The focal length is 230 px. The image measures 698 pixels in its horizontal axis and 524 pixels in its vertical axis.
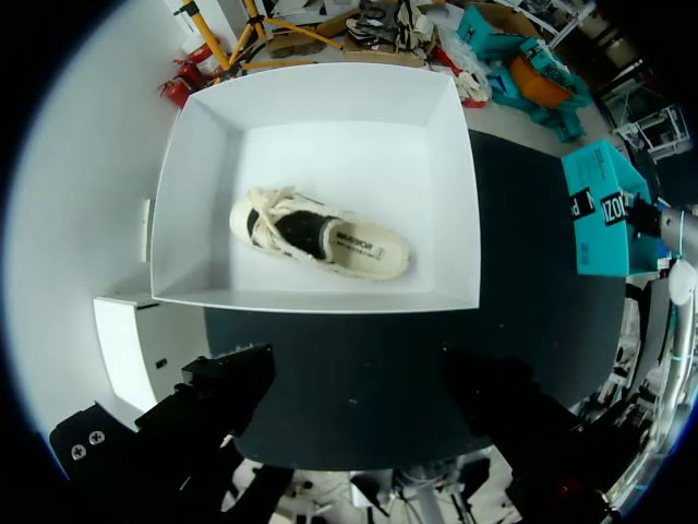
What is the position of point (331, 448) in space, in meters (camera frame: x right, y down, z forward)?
(-0.048, 0.349, 0.347)

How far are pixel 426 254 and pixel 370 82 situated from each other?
0.890 ft

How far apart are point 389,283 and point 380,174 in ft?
0.561

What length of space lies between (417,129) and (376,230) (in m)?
0.210

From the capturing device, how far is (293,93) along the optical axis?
10.17 inches

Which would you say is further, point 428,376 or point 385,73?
point 428,376

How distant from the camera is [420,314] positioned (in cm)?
34.6

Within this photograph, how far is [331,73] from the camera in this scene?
0.219 m

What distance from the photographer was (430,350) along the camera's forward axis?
34.7 cm

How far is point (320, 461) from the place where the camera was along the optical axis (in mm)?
347

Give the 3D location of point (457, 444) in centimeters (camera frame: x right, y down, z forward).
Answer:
(21.8, 37.8, 35.0)

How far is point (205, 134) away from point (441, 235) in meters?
0.411

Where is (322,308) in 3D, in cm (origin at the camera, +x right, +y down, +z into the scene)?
(-3.2, 3.8, 21.4)

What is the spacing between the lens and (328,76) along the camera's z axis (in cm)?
22.7

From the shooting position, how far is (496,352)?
34.9 cm

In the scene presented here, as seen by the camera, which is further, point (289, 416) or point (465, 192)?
point (289, 416)

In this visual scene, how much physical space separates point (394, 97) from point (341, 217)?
20.7cm

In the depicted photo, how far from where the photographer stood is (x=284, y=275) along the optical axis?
0.341 metres

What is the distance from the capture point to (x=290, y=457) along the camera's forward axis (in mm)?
347

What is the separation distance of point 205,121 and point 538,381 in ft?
2.744

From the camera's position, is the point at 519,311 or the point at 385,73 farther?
the point at 519,311
